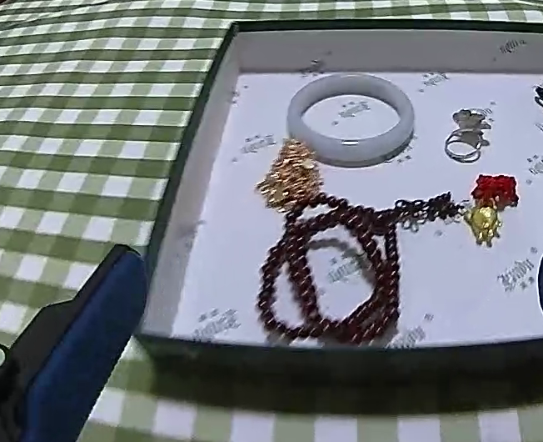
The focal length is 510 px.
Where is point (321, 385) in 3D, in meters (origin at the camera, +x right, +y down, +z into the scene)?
(0.017, 0.061, 0.183)

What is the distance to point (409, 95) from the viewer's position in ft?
0.948

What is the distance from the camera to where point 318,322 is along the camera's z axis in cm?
19.6

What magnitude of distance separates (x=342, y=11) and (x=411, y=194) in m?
0.196

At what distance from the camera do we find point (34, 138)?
0.296 meters

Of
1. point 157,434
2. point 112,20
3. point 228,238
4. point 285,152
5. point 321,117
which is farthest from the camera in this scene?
point 112,20

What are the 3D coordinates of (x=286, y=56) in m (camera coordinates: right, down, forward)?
(0.009, -0.102, 0.309)

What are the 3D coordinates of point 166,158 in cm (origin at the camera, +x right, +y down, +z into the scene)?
(-5.7, -3.2, 27.5)

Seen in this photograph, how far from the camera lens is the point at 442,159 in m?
0.251

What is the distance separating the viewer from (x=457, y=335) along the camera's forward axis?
0.617 ft

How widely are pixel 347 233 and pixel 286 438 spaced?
0.096m

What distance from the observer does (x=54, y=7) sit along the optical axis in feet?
1.571

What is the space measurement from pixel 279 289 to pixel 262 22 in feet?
0.572

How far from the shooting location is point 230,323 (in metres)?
0.204

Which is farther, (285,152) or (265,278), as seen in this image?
(285,152)

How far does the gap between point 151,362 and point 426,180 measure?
153mm

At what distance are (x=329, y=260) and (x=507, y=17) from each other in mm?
246

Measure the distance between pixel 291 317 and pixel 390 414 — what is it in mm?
54

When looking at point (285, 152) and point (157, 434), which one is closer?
point (157, 434)

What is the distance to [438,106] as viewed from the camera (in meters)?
0.280

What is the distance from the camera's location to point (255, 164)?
10.35 inches

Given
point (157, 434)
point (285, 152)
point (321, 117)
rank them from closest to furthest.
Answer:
point (157, 434)
point (285, 152)
point (321, 117)
